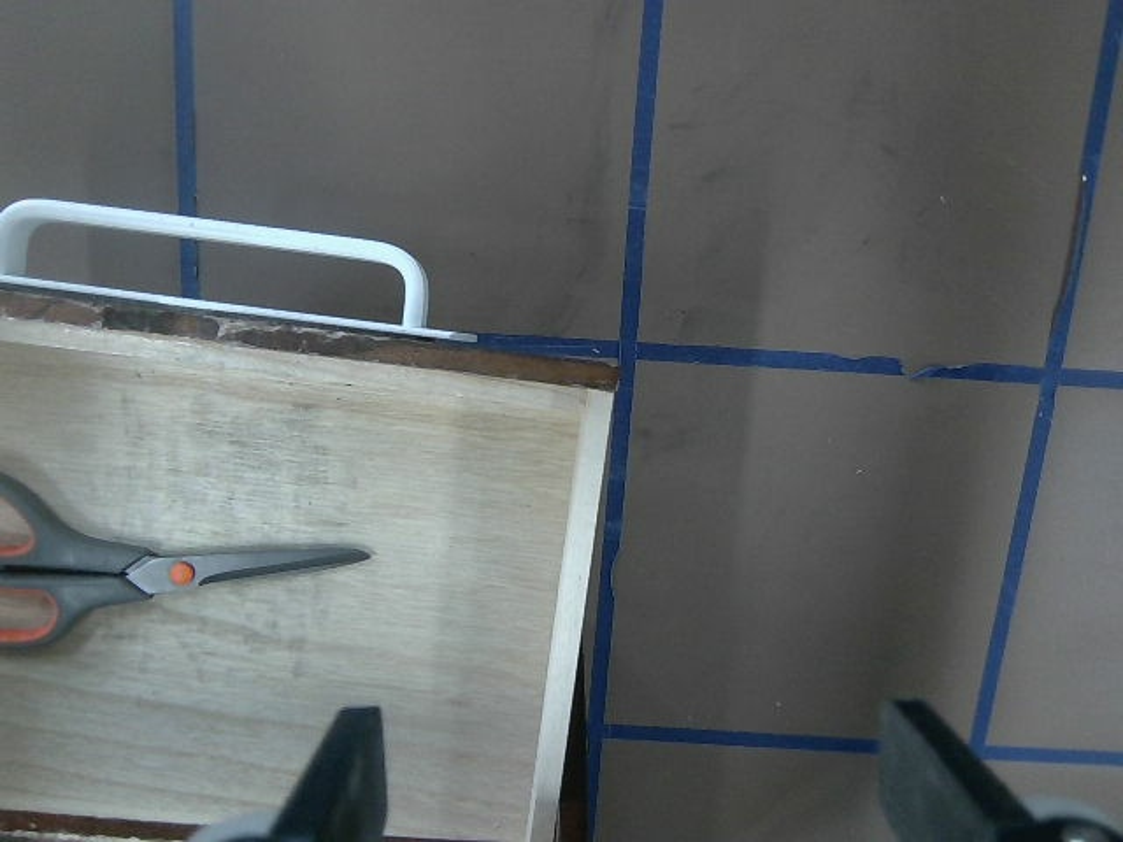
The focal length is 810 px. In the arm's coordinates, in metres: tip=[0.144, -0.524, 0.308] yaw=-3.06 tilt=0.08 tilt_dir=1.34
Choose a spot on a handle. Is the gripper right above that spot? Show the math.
Handle: at (21, 218)
Where the gripper would land: (599, 435)
Gap right in the picture ≈ -0.213 m
Gap up in the picture ≈ 0.114 m
Picture right, in the arm's axes = (cos(yaw), sin(yaw)) = (cos(-3.06), sin(-3.06)) = (-0.997, -0.082)
Picture up, in the arm's axes = (-sin(yaw), cos(yaw)) = (0.082, -0.997)
Move = gap right × picture right + gap up × picture up = -0.213 × (-0.997, -0.082) + 0.114 × (0.082, -0.997) = (0.222, -0.096) m
Goal = tip + move = (0.144, -0.524) + (0.222, -0.096) = (0.366, -0.620) m
Distance to move = √(0.222² + (-0.096)²) = 0.242 m
Lined up (within 0.02 m)? 0.242 ≥ 0.02, so no
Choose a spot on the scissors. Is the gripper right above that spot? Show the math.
Scissors: at (60, 574)
Where the gripper would land: (599, 435)
Gap right in the picture ≈ -0.229 m
Gap up in the picture ≈ -0.030 m
Picture right, in the arm's axes = (cos(yaw), sin(yaw)) = (cos(-3.06), sin(-3.06)) = (-0.997, -0.082)
Picture up, in the arm's axes = (-sin(yaw), cos(yaw)) = (0.082, -0.997)
Move = gap right × picture right + gap up × picture up = -0.229 × (-0.997, -0.082) + (-0.030) × (0.082, -0.997) = (0.226, 0.049) m
Goal = tip + move = (0.144, -0.524) + (0.226, 0.049) = (0.370, -0.475) m
Distance to move = √(0.226² + 0.049²) = 0.231 m
Lined up (within 0.02 m)? 0.231 ≥ 0.02, so no
